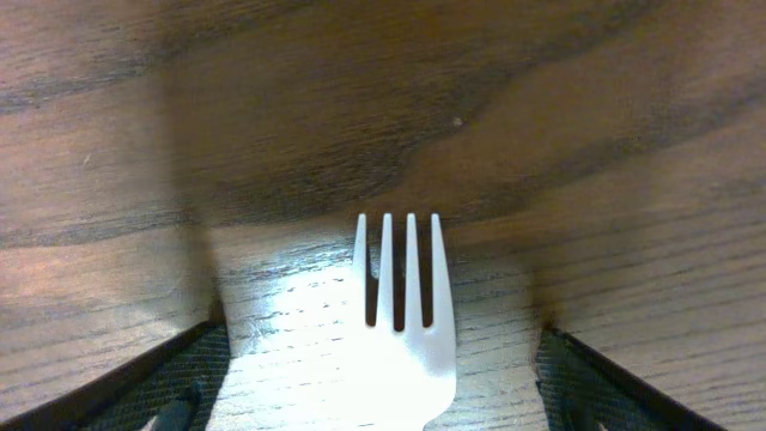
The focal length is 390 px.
Gripper pointing at the fork with under 2.3 centimetres of offset from its axis?
yes
